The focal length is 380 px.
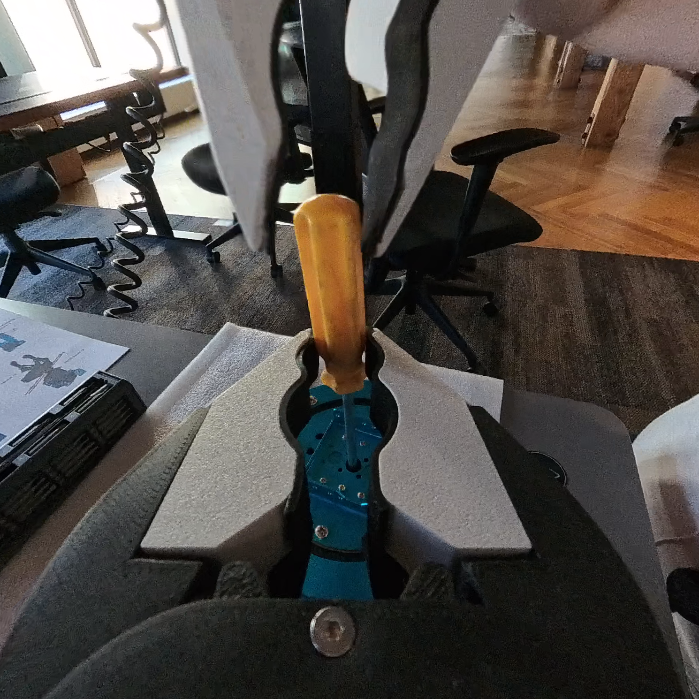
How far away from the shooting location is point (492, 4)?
0.084 metres

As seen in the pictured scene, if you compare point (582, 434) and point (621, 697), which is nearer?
point (621, 697)

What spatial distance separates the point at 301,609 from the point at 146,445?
11.38 inches

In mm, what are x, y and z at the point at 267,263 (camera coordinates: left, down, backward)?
(414, -426, -1917)

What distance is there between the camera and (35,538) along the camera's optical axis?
24.0cm

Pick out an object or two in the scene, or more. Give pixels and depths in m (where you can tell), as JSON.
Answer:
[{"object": "grey table", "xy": [577, 453], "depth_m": 0.272}, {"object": "orange handle", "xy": [333, 288], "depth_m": 0.107}, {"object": "coiled cable", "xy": [133, 209]}, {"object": "black bit case", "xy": [31, 468], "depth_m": 0.247}]

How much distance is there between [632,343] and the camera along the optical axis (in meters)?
1.378

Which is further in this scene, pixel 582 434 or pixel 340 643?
pixel 582 434

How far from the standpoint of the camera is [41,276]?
193.4cm

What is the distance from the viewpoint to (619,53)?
277mm

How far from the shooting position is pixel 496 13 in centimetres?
8.5

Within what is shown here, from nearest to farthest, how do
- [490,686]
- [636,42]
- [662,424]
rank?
[490,686] → [636,42] → [662,424]

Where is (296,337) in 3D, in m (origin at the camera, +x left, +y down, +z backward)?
(0.018, -0.004, -0.129)

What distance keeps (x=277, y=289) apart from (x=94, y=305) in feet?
2.703

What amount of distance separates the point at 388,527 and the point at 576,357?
1.491 metres

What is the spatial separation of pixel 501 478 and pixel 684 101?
523.0cm

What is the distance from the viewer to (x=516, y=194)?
2396 millimetres

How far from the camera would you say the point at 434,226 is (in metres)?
1.097
